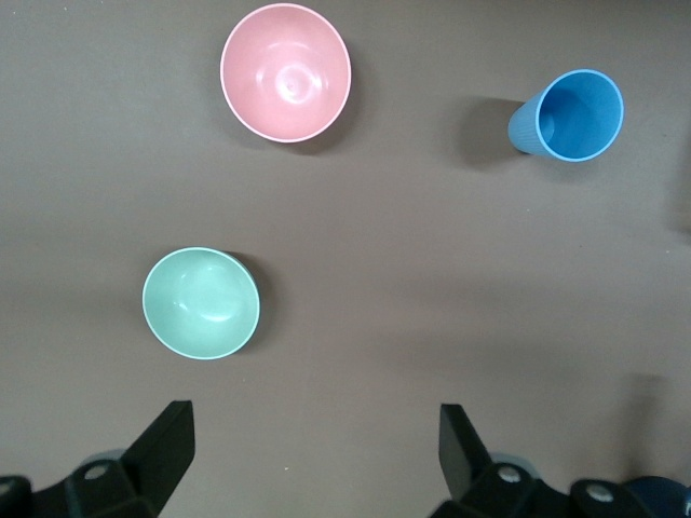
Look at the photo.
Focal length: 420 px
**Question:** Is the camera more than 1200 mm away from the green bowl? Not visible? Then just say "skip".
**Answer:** No.

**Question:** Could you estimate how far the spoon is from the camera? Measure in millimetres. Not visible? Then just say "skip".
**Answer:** skip

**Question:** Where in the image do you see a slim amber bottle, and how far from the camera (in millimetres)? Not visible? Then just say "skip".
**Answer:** skip

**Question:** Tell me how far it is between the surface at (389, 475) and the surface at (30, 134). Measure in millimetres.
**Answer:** Roughly 636 mm.

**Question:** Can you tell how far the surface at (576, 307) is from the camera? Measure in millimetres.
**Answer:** Roughly 537 mm.

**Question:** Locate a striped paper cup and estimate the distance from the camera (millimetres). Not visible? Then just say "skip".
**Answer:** skip

